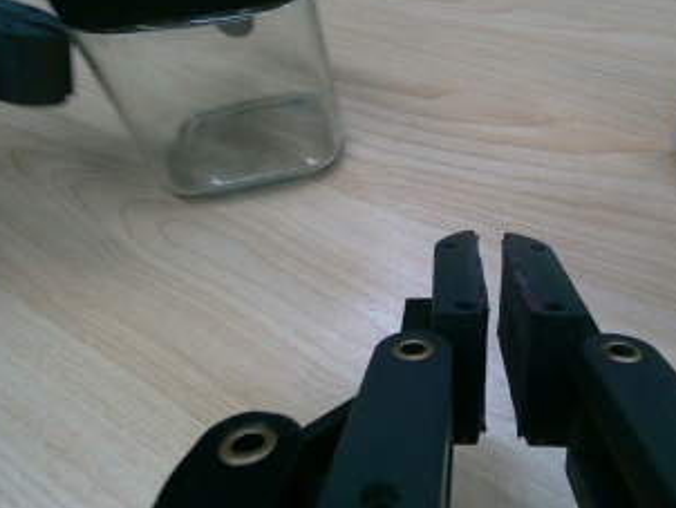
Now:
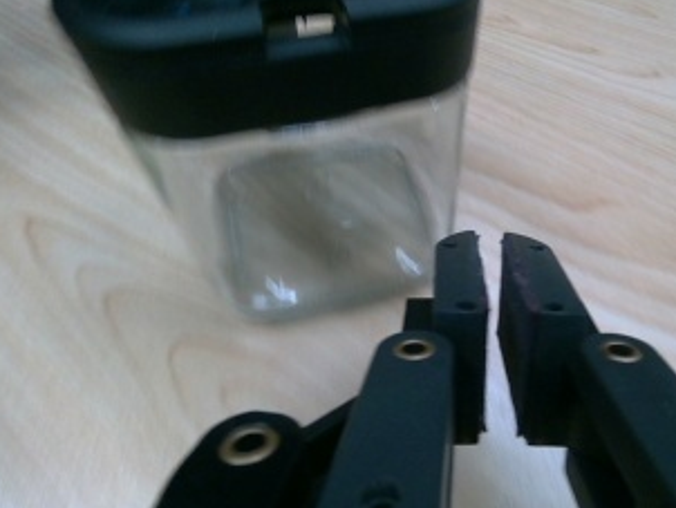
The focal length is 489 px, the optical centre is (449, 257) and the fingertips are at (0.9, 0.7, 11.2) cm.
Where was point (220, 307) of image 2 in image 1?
[157, 183]
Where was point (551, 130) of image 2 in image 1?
[416, 53]
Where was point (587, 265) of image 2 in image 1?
[431, 128]
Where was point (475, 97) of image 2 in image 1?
[359, 40]
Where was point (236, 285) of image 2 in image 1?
[172, 170]
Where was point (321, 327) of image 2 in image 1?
[234, 202]
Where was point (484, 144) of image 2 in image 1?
[362, 67]
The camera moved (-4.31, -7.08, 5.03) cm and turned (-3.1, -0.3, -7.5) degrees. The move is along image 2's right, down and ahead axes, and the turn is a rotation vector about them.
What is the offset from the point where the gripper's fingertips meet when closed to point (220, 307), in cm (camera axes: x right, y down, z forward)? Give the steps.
In image 1: (157, 183)
Lens distortion: small
With the camera's turn undone = (157, 183) rotated by (3.1, 0.3, 7.5) degrees = (171, 118)
Parallax in y = 118 - 307 = -189 px
Pixels from centre = 118 - 257 = -139 px
Depth = (focal length × move down - pixels from centre × move ahead) / parallax = (489 × (-7.08) - (-139) × 5.03) / (-189) = (-3462.12 - (-699.17)) / (-189) = -2762.95 / (-189) = 14.6 cm
Right of the camera = (x - centre x) × depth / focal length = (220 - 449) × 14.6 / 489 = -6.8 cm
Down from the camera = (y - centre y) × depth / focal length = (307 - 257) × 14.6 / 489 = 1.5 cm
Offset = (right, down, depth) - fingertips = (-6.8, 1.5, 14.6) - (0.9, 0.7, 11.2) = (-7.7, 0.8, 3.4) cm
Is that point where the fingertips would close? no
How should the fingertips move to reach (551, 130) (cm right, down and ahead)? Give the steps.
In image 1: (416, 53)
Lens distortion: small
With the camera's turn undone = (416, 53) rotated by (3.1, 0.3, 7.5) degrees = (447, 19)
Parallax in y = 19 - 130 = -111 px
Pixels from centre = 19 - 257 = -238 px
Depth = (focal length × move down - pixels from centre × move ahead) / parallax = (489 × (-7.08) - (-238) × 5.03) / (-111) = (-3462.12 - (-1197.14)) / (-111) = -2264.98 / (-111) = 20.4 cm
Right of the camera = (x - centre x) × depth / focal length = (551 - 449) × 20.4 / 489 = 4.3 cm
Down from the camera = (y - centre y) × depth / focal length = (130 - 257) × 20.4 / 489 = -5.3 cm
Offset = (right, down, depth) - fingertips = (4.3, -5.3, 20.4) - (0.9, 0.7, 11.2) = (3.4, -6.0, 9.2) cm
Is that point where the fingertips would close? no
